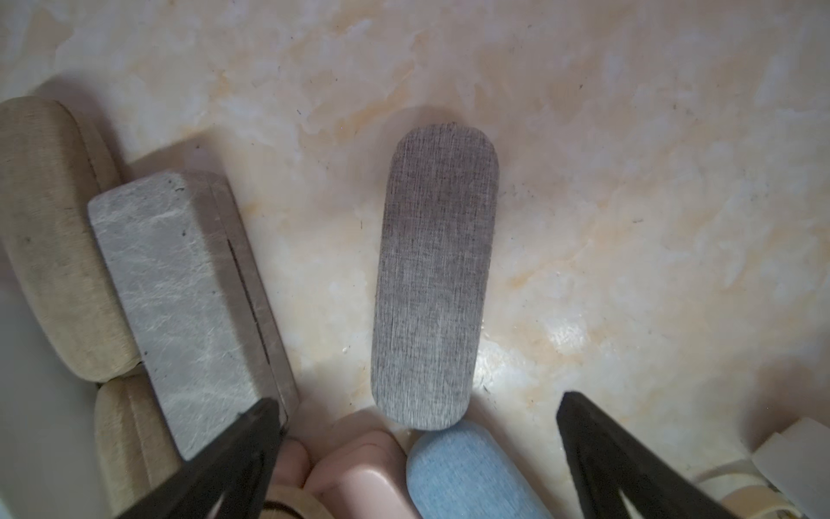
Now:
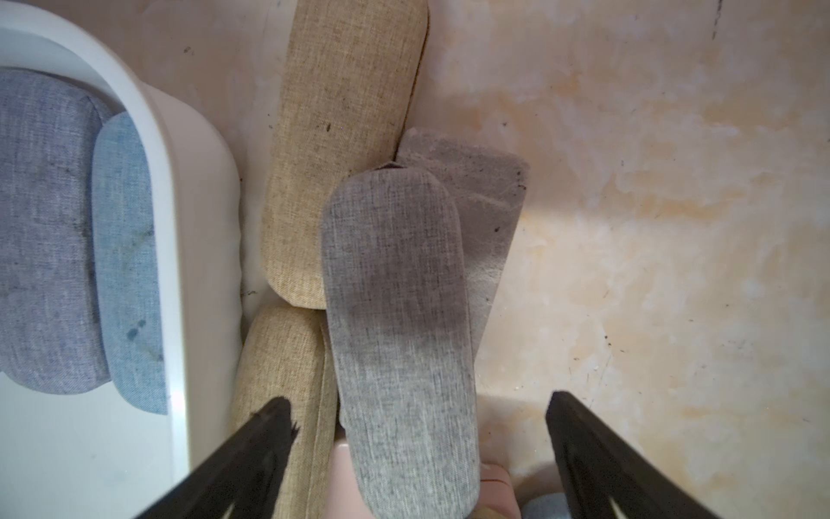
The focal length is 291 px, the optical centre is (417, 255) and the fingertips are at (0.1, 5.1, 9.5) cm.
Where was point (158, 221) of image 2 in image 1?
out of view
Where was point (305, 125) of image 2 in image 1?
[17, 248]
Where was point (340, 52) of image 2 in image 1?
[7, 184]
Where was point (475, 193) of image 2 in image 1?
[153, 217]
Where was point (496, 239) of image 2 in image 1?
[188, 241]
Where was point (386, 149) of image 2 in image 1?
[75, 228]
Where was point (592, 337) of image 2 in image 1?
[373, 267]
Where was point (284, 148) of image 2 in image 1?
[15, 273]
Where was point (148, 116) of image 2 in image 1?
out of view
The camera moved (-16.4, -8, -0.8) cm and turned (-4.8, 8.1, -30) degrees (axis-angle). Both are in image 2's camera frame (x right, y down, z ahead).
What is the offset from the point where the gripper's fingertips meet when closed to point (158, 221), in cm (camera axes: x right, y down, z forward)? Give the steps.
Same point in image 1: out of view, so can't triangulate
Depth ≈ 11.0 cm
Right of the camera = (x - centre x) * depth / focal length = (158 - 417) * 11.0 / 291 = -9.8 cm
Down from the camera = (y - centre y) * depth / focal length = (221 - 255) * 11.0 / 291 = -1.3 cm
Offset = (right, down, depth) - fingertips = (-9.8, -1.3, 11.0) - (0.1, 5.1, 9.5) = (-9.9, -6.4, 1.5) cm
Between the fingers? no
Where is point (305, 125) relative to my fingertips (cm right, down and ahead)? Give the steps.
Same point in image 1: (17, 248)
Lens distortion: small
Corrected for the turn = (17, 248) rotated by (4.8, -8.1, 30) degrees = (-65, -51)
Shift in x = -65 - 305 = -370 px
Pixels from centre = -65 - 417 = -482 px
Depth = (focal length * move right - pixels from centre * move ahead) / shift = (291 * (-16.4) - (-482) * (-0.8)) / (-370) = (-4772.4 - 385.6) / (-370) = -5158 / (-370) = 13.9 cm
Right of the camera ≈ -5.3 cm
Down from the camera ≈ -5.8 cm
Offset = (right, down, depth) - fingertips = (-5.3, -5.8, 13.9) - (0.1, 5.1, 9.5) = (-5.4, -10.9, 4.4) cm
Between the fingers? no
